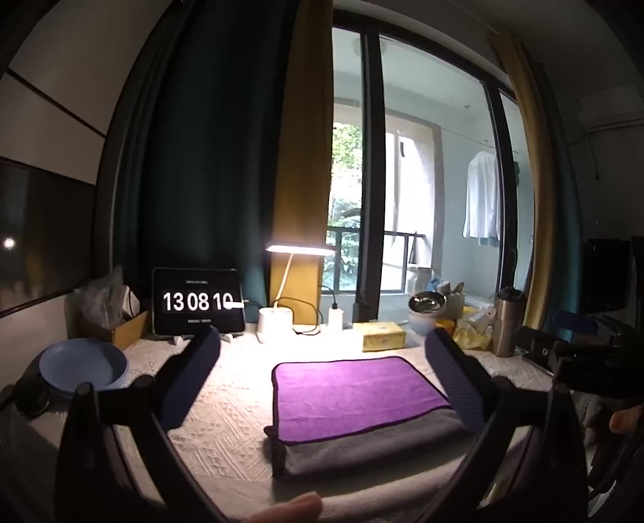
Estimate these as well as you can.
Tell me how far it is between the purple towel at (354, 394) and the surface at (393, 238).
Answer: Around 2.559m.
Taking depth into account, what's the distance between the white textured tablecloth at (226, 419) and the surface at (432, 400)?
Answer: Around 0.340m.
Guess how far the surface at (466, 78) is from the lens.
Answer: Around 1.145m.
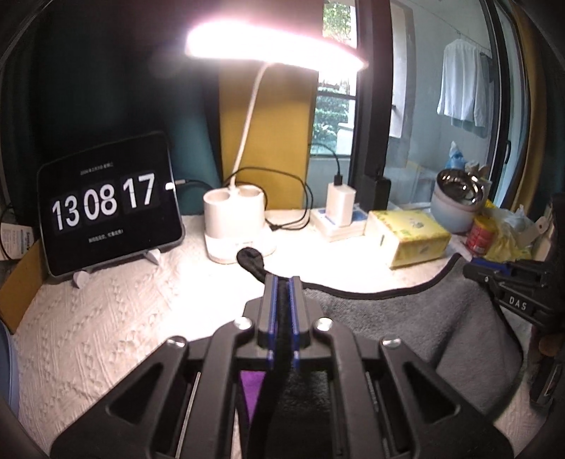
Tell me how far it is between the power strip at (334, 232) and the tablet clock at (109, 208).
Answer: Around 0.348m.
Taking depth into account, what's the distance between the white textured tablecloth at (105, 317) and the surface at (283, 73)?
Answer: Around 0.378m.
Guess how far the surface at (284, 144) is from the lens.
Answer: Around 0.299m.
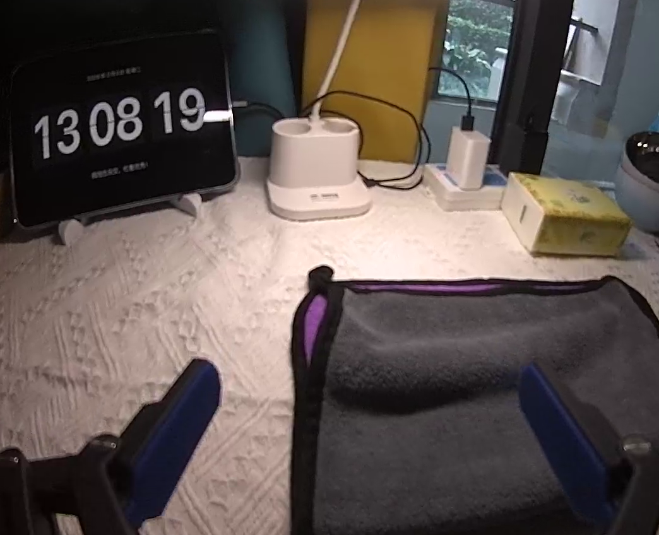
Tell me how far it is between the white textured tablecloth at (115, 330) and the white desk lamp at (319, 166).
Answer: Around 0.248m.
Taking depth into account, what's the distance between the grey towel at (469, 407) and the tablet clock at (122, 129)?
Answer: Around 0.385m.
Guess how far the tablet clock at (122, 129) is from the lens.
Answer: Around 0.332m.
